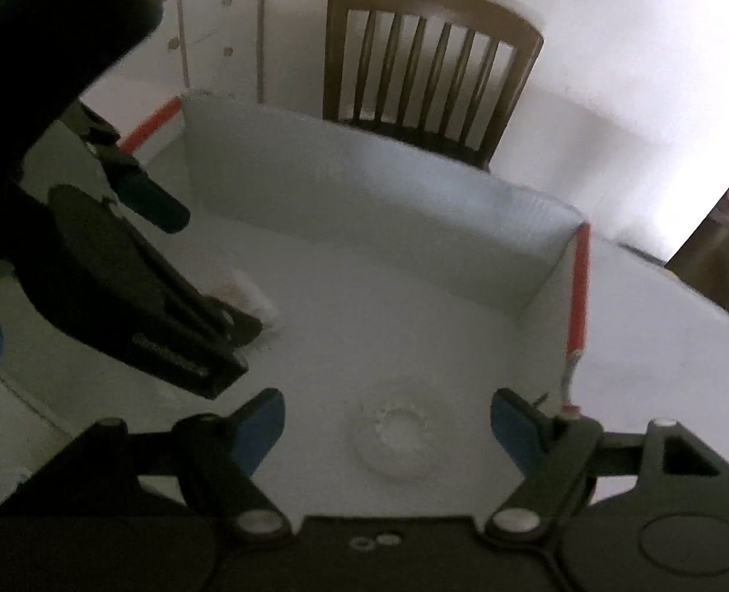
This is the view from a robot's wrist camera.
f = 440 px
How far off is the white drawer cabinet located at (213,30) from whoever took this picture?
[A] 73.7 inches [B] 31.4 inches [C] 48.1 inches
[B] 31.4 inches
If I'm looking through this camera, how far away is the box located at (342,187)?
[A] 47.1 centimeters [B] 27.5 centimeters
[B] 27.5 centimeters
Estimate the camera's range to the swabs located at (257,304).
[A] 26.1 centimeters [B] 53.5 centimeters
[A] 26.1 centimeters
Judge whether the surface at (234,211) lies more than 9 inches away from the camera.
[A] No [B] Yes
[B] Yes
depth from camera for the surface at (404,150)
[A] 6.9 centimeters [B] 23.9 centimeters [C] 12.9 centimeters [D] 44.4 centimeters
[B] 23.9 centimeters
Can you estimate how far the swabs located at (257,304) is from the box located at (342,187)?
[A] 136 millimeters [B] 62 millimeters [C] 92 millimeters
[C] 92 millimeters
